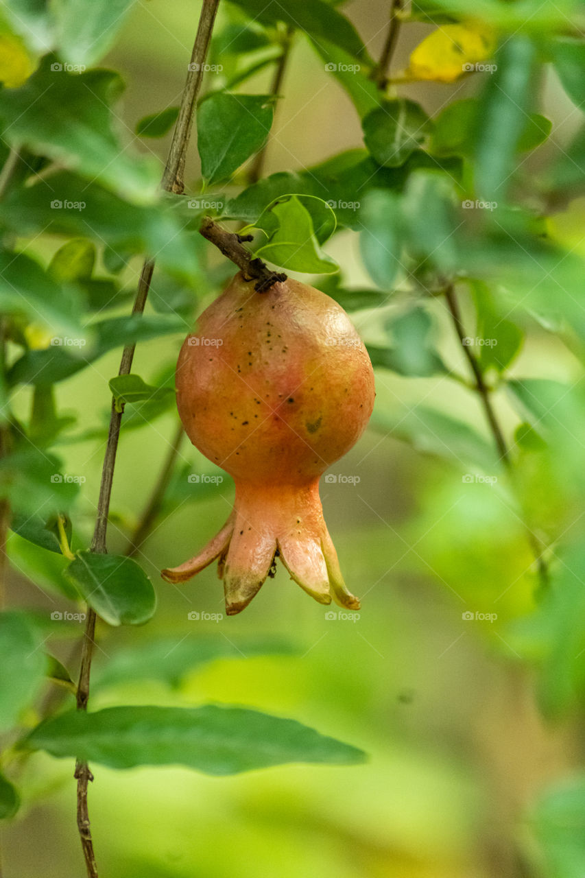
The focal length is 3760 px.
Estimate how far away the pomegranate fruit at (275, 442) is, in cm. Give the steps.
Edge pixels: (252, 283), (228, 614)
Real size ~ 6.8 cm
Size in pixels = sqrt((252 - 228)**2 + (614 - 283)**2) = 332 px
Depth = focal length * real size / size in pixels = 3760 * 6.8 / 332 = 77.0 cm
